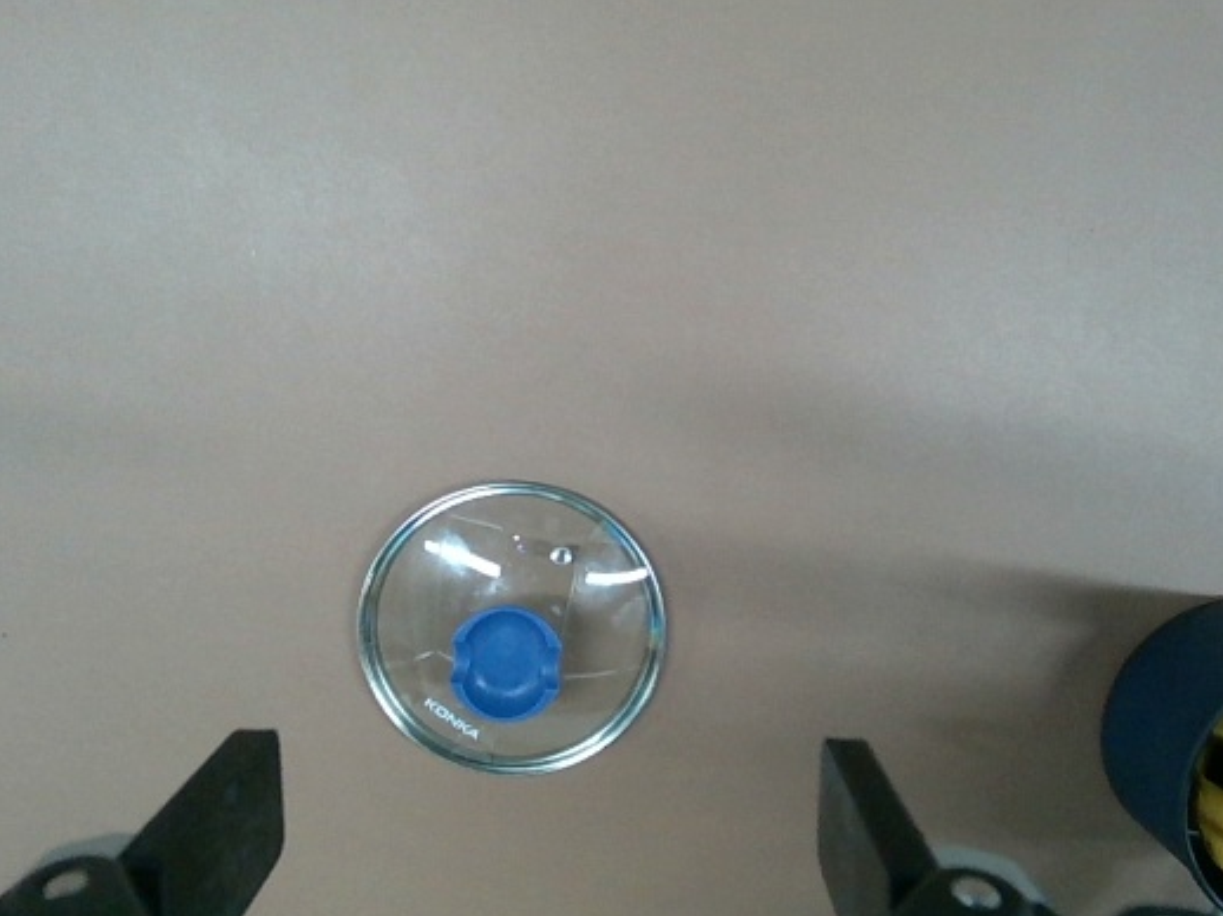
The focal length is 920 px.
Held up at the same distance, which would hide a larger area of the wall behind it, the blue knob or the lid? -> the lid
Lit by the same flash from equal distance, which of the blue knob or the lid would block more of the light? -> the lid
